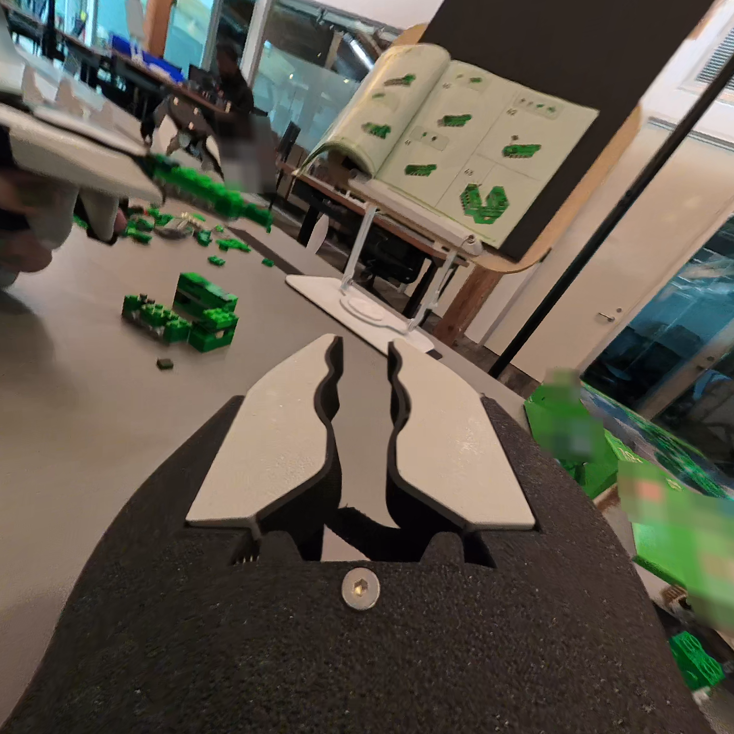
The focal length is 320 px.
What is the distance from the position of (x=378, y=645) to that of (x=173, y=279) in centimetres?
36.7

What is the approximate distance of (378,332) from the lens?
0.468m

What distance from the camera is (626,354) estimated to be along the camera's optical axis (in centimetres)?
333.1

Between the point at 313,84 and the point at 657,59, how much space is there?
5.405 metres

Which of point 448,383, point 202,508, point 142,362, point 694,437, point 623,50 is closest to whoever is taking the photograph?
point 202,508

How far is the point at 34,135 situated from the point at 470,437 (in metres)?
0.213

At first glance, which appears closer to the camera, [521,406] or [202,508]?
[202,508]

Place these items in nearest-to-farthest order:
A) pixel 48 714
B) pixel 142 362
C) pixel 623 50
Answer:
pixel 48 714 < pixel 142 362 < pixel 623 50

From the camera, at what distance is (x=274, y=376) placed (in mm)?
101

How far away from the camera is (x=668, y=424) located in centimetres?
267.6

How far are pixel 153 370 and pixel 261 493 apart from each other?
0.194 meters

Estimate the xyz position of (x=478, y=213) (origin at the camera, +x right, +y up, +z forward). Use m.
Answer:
(0.134, 0.185, 0.393)

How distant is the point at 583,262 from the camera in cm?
126.2

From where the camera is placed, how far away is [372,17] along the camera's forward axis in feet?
12.111

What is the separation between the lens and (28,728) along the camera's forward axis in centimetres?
4.0

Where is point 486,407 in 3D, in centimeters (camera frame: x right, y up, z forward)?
(3.3, -1.1, 9.1)

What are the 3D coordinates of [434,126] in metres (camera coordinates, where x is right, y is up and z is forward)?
(0.086, 0.308, 0.416)

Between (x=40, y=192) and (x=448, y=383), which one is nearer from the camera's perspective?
(x=448, y=383)

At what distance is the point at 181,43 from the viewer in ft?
15.392

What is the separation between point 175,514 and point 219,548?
0.041 feet

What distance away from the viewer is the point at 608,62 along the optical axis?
14.16 inches

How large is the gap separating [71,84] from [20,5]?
616.8 cm

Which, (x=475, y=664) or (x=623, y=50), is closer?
(x=475, y=664)
